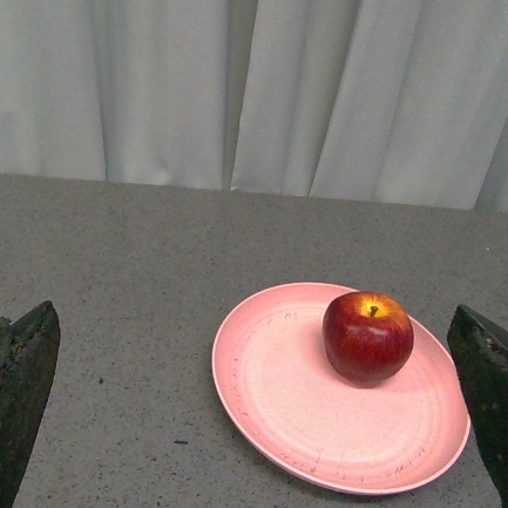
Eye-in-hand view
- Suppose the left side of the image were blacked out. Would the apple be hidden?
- no
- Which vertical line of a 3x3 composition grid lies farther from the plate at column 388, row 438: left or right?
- left
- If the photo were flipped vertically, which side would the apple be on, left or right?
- right
